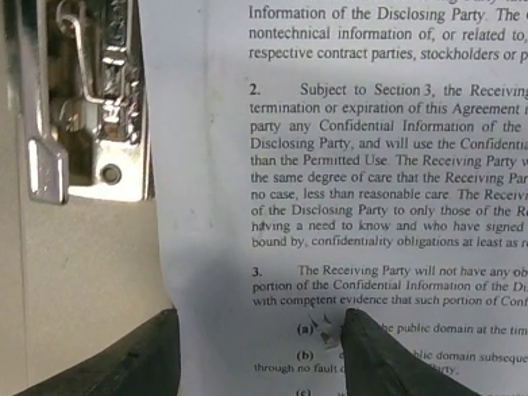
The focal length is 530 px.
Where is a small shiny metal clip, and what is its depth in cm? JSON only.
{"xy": [70, 4], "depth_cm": 12.4}
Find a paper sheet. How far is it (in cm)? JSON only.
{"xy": [439, 135], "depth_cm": 13.3}
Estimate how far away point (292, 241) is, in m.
0.142
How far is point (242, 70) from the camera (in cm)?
12.9
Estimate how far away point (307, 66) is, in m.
0.129
